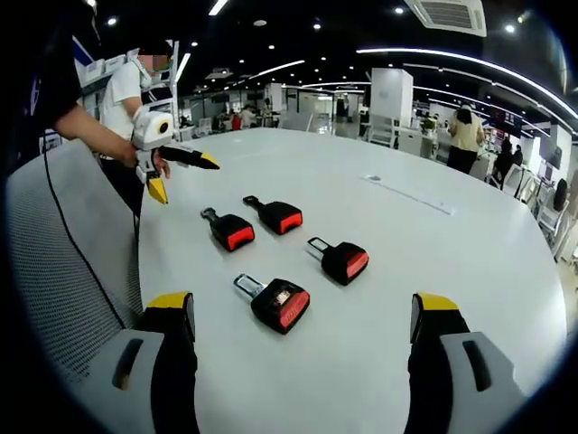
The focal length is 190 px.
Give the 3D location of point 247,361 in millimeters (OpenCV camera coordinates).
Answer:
(-47, 143, 146)

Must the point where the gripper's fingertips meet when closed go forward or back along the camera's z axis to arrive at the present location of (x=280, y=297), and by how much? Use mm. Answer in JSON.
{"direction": "forward", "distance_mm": 65}

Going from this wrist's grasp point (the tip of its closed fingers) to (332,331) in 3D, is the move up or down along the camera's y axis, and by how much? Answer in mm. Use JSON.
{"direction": "down", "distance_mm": 63}

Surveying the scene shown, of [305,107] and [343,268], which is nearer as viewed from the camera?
[343,268]

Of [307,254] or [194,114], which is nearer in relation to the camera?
[307,254]

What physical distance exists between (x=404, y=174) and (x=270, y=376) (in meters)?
0.78

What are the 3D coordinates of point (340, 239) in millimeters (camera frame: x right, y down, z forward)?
(77, 39, 325)

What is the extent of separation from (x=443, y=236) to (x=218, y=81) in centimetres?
750.4

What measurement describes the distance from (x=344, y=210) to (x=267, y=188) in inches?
8.36

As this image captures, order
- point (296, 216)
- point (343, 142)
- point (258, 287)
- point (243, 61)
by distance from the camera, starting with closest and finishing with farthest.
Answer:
point (258, 287) → point (296, 216) → point (343, 142) → point (243, 61)

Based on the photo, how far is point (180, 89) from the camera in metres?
4.75

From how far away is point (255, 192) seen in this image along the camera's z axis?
1.598ft

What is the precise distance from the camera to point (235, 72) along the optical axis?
4.97 metres

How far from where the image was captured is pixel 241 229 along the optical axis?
0.959 feet

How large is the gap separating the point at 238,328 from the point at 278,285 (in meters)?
0.07

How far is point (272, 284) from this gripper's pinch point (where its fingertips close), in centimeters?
8.9

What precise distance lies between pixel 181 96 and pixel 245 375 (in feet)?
24.87

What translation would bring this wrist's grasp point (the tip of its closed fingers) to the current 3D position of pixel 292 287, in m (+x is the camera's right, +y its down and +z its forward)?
(-0.008, 0.016, 0.076)

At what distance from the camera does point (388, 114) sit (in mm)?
3717

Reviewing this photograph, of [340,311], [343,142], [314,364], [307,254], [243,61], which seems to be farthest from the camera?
[243,61]

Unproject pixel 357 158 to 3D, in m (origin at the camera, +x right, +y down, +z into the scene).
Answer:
(0.287, -0.271, 0.836)

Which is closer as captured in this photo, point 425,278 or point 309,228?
point 425,278

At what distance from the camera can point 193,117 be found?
17.787 feet

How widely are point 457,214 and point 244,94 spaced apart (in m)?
7.56

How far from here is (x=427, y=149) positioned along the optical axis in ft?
9.90

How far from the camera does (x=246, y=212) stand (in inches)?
15.80

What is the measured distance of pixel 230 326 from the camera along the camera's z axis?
0.18 meters
